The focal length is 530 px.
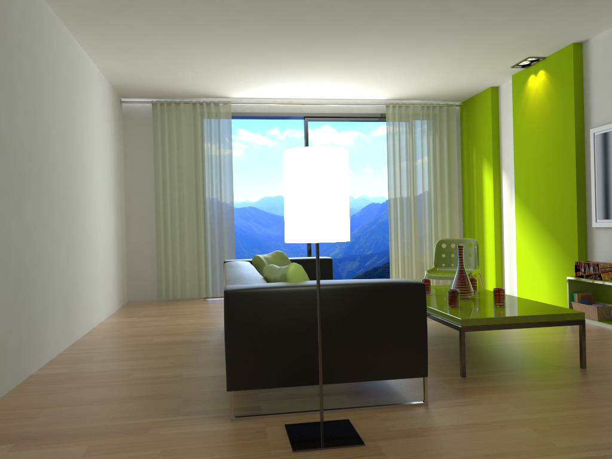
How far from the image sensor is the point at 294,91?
672 centimetres

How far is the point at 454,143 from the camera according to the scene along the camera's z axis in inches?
293

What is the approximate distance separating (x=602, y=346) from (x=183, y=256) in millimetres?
4857

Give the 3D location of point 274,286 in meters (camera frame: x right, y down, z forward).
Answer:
(-0.15, 0.28, 2.56)

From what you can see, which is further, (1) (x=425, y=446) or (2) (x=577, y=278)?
(2) (x=577, y=278)

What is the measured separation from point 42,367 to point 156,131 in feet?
12.9

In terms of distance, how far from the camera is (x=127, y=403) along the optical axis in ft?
9.23

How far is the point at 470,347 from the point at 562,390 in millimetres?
1052

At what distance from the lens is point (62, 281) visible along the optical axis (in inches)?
163

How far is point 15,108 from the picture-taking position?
3.29 meters

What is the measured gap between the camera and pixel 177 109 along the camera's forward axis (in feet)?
22.6

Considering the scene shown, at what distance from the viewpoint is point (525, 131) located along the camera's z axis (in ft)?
19.7

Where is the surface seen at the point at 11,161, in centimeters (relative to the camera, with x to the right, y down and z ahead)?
(-178, -41, 320)

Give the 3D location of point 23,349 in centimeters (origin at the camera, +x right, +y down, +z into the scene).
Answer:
(-177, 75, 331)

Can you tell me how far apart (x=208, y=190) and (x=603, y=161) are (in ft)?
14.8

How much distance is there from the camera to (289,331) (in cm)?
254

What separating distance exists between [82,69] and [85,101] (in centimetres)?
29

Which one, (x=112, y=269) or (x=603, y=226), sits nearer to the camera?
(x=603, y=226)

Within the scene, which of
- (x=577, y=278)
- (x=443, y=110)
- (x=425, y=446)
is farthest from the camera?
(x=443, y=110)

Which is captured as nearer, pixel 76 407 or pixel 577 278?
pixel 76 407

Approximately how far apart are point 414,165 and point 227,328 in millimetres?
5374

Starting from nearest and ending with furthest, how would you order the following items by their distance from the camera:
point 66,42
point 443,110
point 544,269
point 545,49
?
point 66,42 → point 545,49 → point 544,269 → point 443,110

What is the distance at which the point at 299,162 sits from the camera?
7.20ft
